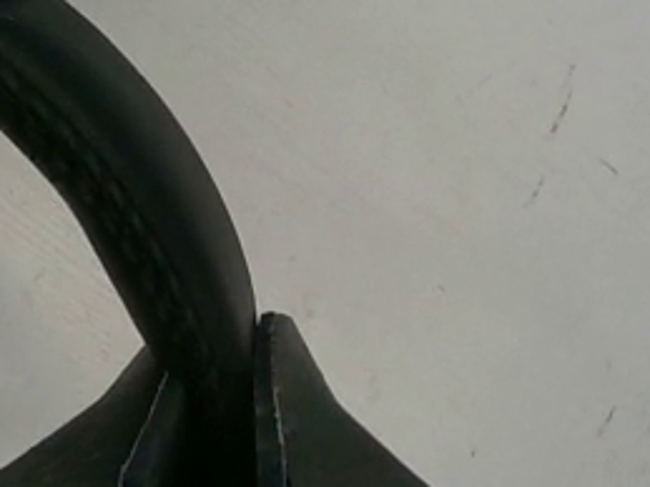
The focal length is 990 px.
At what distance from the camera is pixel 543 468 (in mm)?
422

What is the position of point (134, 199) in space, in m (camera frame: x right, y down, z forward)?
(-0.021, -0.005, 0.106)

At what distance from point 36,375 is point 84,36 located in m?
0.268

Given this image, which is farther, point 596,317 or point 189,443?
point 596,317

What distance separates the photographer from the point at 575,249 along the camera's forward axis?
43.4 cm

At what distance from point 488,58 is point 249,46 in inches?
4.18

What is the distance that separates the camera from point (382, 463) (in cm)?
9.8

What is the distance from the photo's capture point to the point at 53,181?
0.347 feet

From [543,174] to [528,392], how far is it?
0.308 ft

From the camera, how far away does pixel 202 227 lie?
0.112m

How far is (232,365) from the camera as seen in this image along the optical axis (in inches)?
4.51

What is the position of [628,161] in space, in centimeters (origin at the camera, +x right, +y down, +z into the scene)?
(13.5, -3.7, 44.6)

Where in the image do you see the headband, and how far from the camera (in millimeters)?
(96, 141), 104 millimeters

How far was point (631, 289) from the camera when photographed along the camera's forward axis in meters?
0.443

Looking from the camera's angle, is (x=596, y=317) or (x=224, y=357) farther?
(x=596, y=317)

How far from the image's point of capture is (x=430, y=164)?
0.413 metres

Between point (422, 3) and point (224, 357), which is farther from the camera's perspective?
point (422, 3)

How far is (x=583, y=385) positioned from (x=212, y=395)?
34.4 centimetres
